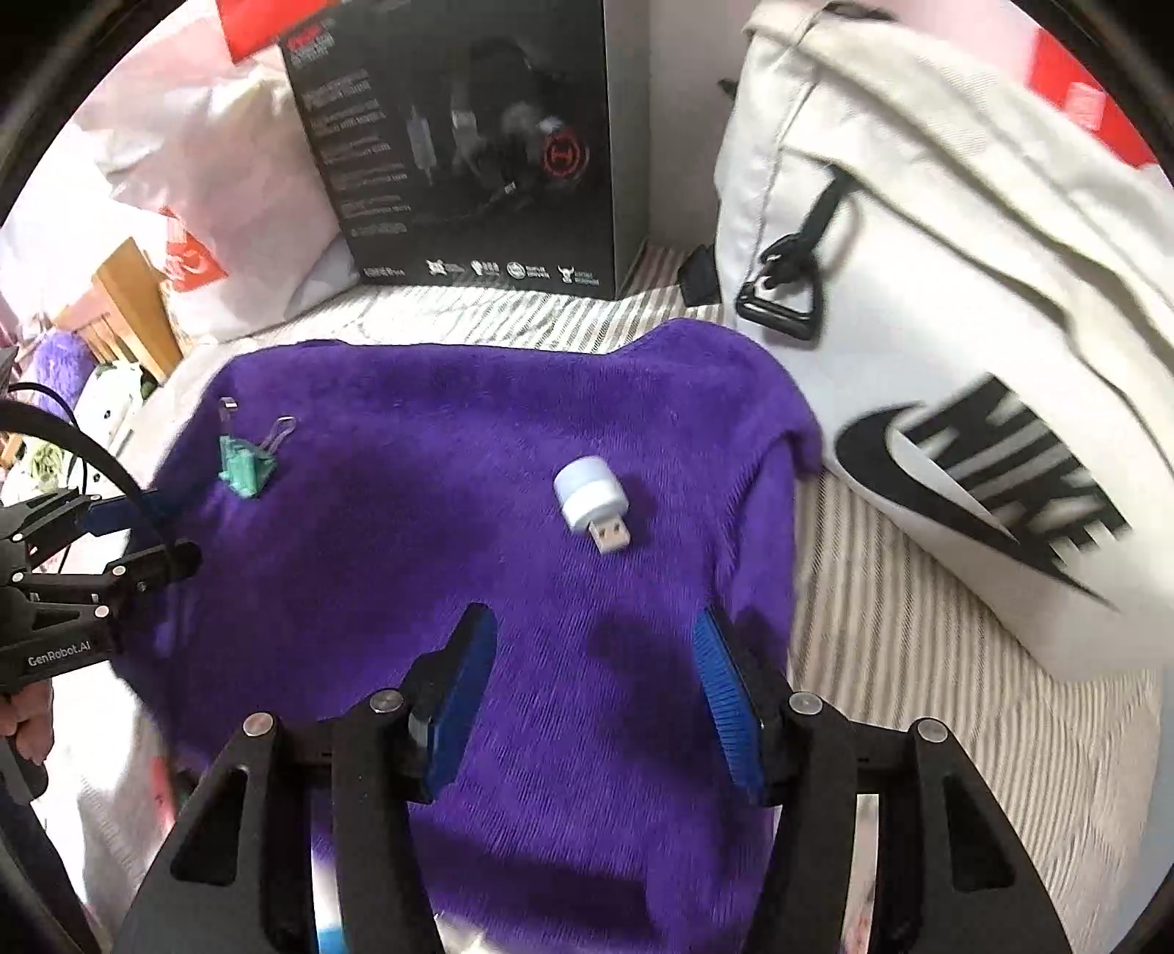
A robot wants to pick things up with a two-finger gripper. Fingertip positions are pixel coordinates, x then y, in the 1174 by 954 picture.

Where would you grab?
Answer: [[540, 536], [649, 497]]

